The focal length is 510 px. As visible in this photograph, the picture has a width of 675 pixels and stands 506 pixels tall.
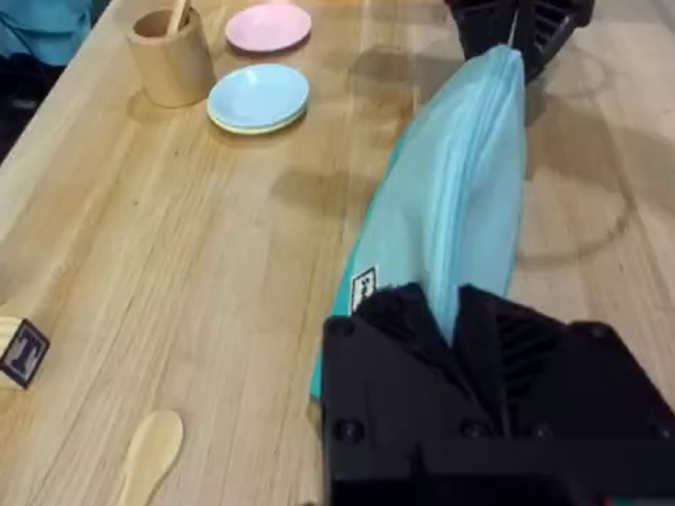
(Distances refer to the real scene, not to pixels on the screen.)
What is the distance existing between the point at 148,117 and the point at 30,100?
6.106 feet

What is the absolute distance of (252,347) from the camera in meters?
0.278

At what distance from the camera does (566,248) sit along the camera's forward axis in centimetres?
31.2

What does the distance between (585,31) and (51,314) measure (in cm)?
47.4

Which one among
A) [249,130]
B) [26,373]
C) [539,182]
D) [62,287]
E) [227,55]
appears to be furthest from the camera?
[227,55]

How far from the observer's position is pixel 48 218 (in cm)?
34.6

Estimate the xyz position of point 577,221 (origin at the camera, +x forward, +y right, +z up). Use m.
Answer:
(0.324, 0.148, 0.019)

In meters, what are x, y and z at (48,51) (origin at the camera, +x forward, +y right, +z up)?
(1.738, -1.003, 0.700)

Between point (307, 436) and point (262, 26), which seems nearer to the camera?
point (307, 436)

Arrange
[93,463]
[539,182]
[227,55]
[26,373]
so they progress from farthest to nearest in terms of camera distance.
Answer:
[227,55] → [539,182] → [26,373] → [93,463]

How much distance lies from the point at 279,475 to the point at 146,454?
0.065 metres

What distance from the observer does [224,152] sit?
38.0 cm

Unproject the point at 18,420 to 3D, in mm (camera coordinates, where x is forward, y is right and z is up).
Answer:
(258, -165, -87)

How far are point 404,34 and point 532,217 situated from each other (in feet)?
0.761

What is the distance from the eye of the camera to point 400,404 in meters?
0.114

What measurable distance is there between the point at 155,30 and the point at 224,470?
33.8cm

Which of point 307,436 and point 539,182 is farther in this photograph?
point 539,182

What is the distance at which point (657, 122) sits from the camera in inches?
14.86

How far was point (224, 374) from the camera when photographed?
27.0 centimetres

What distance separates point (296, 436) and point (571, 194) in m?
0.232

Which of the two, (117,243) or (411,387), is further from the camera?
(117,243)

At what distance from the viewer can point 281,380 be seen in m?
0.266

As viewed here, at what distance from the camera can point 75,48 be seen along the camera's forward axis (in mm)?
1764
